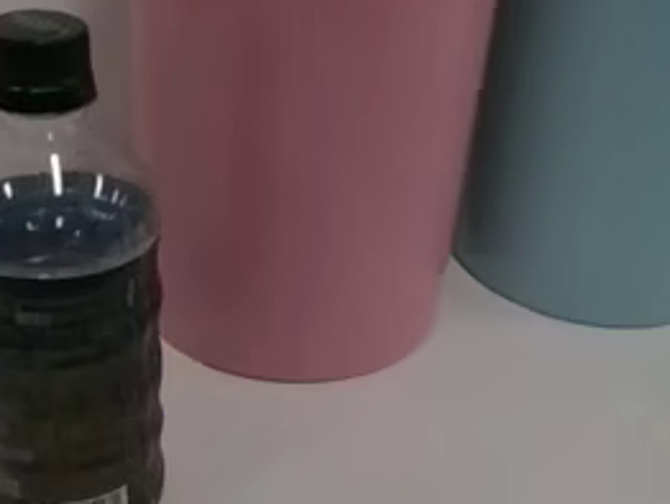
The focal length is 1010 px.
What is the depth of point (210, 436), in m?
0.412
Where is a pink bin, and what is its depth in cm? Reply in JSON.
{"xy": [310, 39], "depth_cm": 36.0}
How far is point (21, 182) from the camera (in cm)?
29.1
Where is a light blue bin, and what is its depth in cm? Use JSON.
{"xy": [645, 39], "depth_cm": 41.9}
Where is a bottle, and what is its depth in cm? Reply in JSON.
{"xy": [49, 262], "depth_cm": 29.0}
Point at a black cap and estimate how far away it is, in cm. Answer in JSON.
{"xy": [31, 62], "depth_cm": 27.8}
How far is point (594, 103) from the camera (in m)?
0.440
